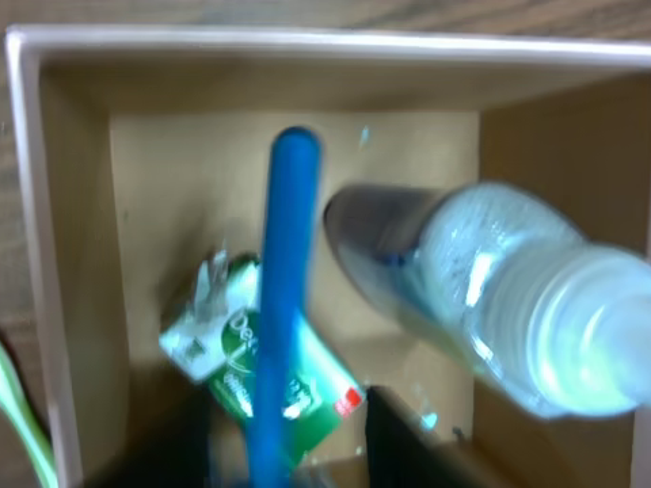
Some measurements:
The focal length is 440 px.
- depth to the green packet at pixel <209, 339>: 7.1 inches
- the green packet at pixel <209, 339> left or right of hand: left
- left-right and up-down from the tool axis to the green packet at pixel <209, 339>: left: 1.3 inches, then down: 1.6 inches
